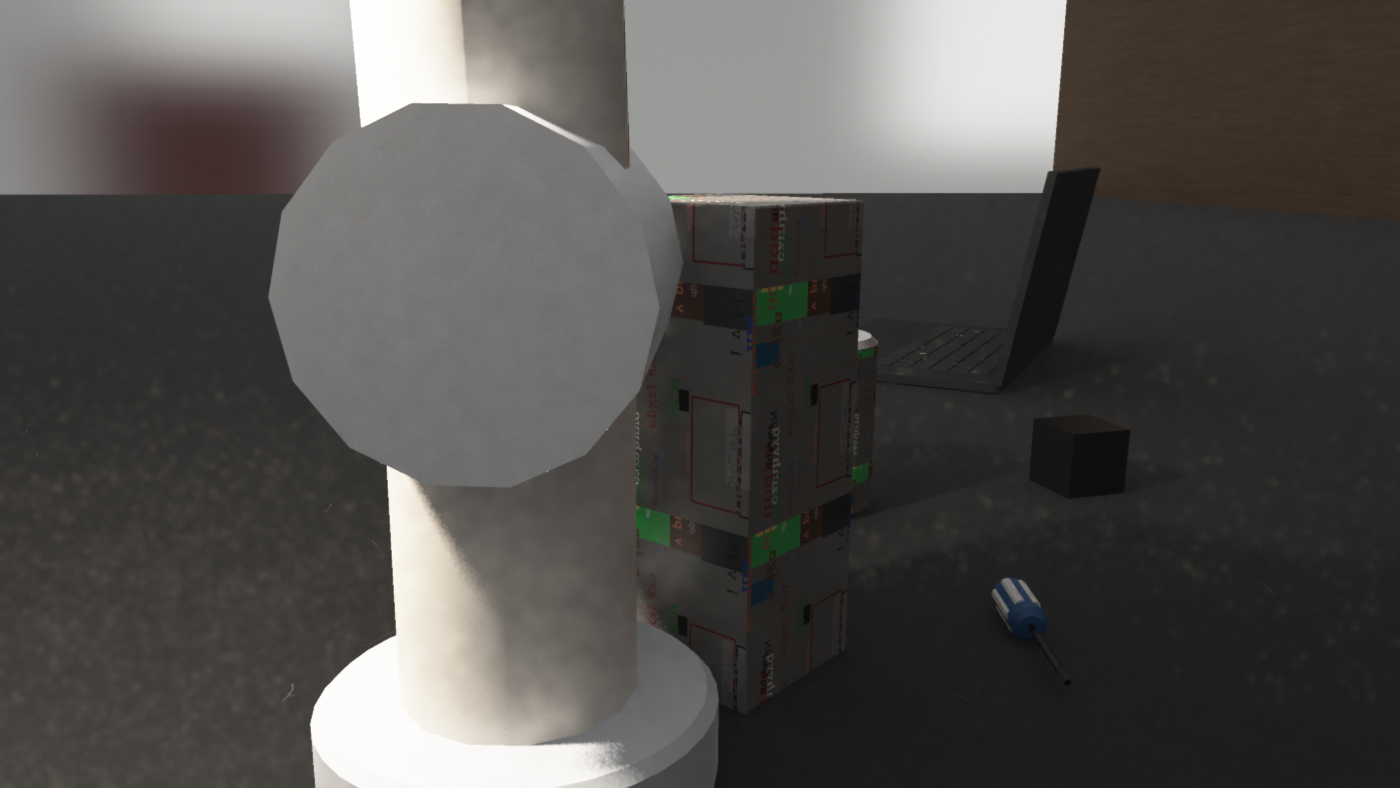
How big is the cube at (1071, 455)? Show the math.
Actual size: about 6.0 cm
Endpoints: (1031, 452), (1126, 460)
Size in the image = sqrt((1126 - 1031)^2 + (460 - 452)^2) = 95 px
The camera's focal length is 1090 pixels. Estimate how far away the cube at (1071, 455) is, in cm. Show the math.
Depth = focal length * actual size / size in the image = 1090 * 6.0 / 95 = 68.8 cm
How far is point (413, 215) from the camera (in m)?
0.293
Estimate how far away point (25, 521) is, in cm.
64.8
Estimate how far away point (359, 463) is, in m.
0.771
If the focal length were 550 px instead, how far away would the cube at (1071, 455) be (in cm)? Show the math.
Depth = focal length * actual size / size in the image = 550 * 6.0 / 95 = 34.7 cm
